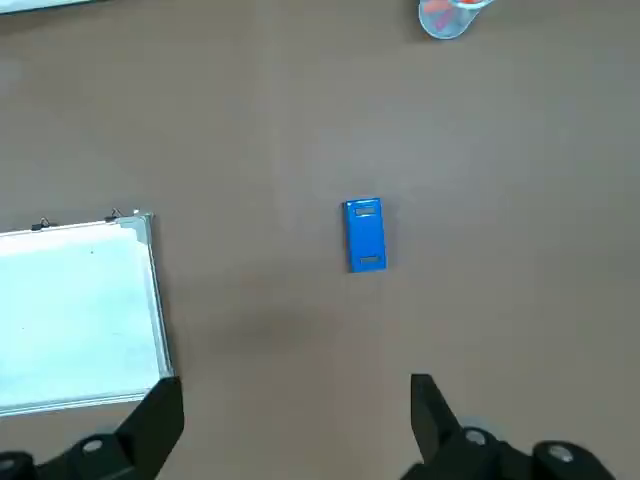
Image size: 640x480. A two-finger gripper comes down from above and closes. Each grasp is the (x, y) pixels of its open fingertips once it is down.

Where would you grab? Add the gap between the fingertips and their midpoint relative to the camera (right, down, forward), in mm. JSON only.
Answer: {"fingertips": [[341, 236], [388, 232]], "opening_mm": 73, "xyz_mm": [68, -11, 603]}

